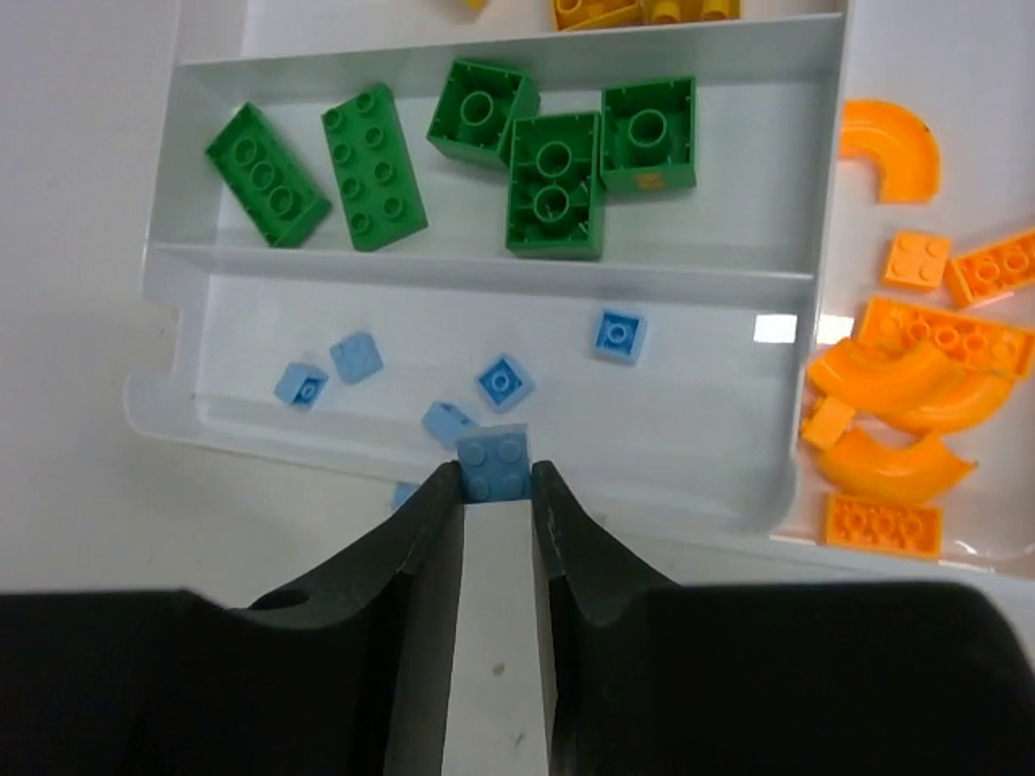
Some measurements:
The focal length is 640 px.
For a 4 cm opening, is the blue cube at (505, 383) narrow enough? (Y/N) Y
Say which is more distant from the camera: the blue cube at (505, 383) or the small blue brick at (490, 453). the blue cube
distance from camera to the orange curved lego at (882, 133) in cm? 21 cm
